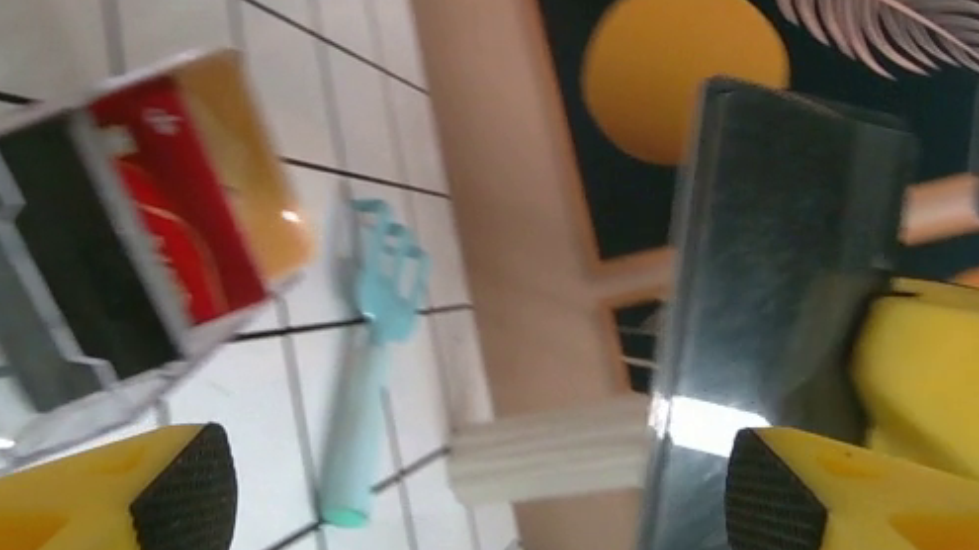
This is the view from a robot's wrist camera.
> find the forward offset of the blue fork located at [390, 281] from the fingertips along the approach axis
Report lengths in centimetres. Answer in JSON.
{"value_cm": 34.6}
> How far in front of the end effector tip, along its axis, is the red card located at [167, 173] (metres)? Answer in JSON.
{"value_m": 0.181}
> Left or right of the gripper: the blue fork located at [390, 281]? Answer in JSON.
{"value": "left"}
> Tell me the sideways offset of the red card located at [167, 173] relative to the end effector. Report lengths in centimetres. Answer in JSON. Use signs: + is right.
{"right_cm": -11.0}
